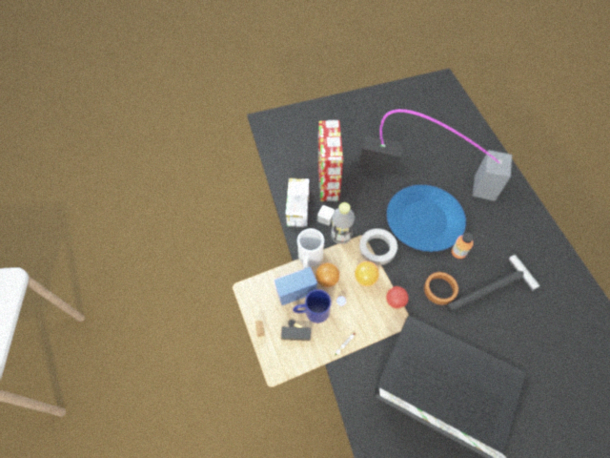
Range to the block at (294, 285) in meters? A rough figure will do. approx. 1.2 m
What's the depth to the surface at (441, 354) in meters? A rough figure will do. approx. 1.2 m
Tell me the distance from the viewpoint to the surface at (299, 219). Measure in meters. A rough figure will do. approx. 1.4 m
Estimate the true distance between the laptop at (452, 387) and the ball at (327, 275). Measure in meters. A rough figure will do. approx. 0.4 m
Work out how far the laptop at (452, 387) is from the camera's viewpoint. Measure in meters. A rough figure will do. approx. 1.1 m
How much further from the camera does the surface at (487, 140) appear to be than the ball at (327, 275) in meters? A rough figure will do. approx. 0.3 m
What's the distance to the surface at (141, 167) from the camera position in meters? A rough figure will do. approx. 2.3 m
